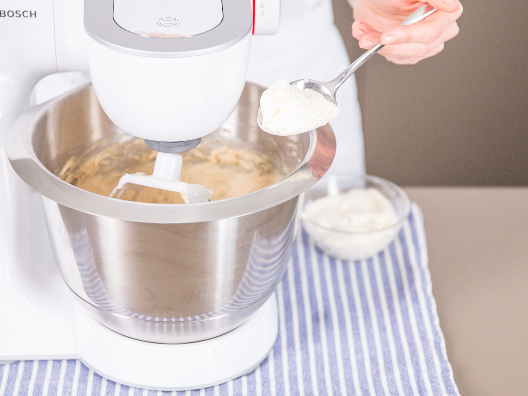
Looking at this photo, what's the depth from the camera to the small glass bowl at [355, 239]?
About 0.85 meters.

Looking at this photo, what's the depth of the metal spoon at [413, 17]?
About 0.70 meters.

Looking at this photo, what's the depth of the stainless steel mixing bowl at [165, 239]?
About 0.63 meters.

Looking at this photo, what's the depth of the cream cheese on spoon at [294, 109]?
About 0.64 meters.

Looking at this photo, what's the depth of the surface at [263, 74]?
About 1.03 meters.

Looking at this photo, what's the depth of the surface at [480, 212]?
About 0.94 meters.

